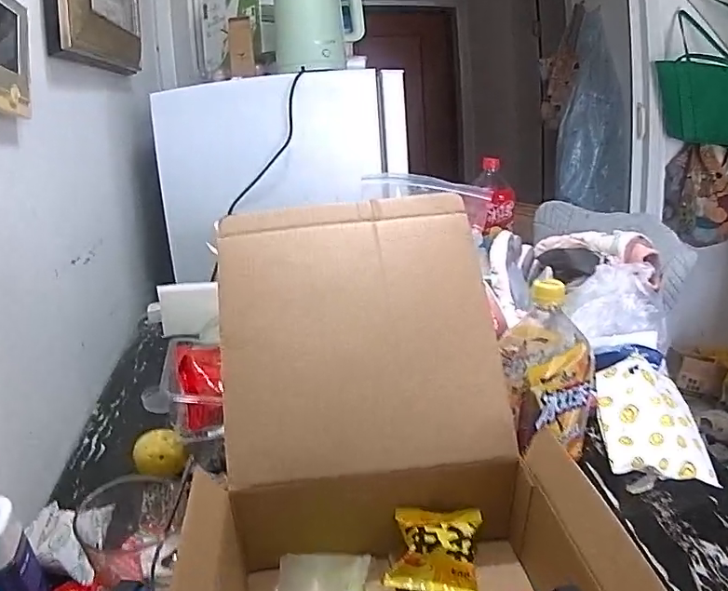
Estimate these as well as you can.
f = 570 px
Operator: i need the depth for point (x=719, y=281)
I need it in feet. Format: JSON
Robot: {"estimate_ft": 6.8}
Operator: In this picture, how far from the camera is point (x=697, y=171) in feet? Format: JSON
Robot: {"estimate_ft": 6.2}
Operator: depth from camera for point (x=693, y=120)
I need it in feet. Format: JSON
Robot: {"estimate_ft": 5.8}
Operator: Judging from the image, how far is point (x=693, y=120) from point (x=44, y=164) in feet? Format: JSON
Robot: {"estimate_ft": 6.5}
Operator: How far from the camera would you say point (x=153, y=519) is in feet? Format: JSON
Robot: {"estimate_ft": 1.4}
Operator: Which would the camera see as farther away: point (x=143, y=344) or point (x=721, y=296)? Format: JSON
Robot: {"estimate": "point (x=721, y=296)"}
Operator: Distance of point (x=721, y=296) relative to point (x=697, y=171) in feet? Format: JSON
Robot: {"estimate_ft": 1.9}
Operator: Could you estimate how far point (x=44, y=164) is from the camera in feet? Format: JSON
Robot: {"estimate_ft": 2.3}
